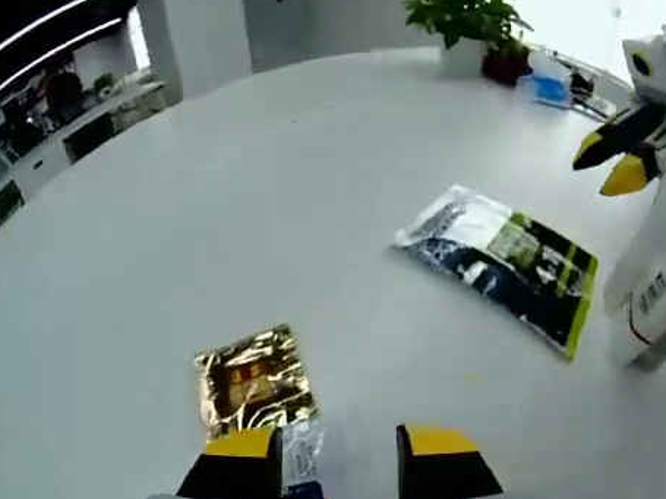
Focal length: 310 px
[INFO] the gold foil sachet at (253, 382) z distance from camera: 0.158m
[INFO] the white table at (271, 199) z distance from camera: 0.290m
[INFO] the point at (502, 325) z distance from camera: 0.173m
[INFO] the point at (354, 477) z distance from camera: 0.117m
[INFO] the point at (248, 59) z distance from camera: 2.328m
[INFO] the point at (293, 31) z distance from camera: 2.422m
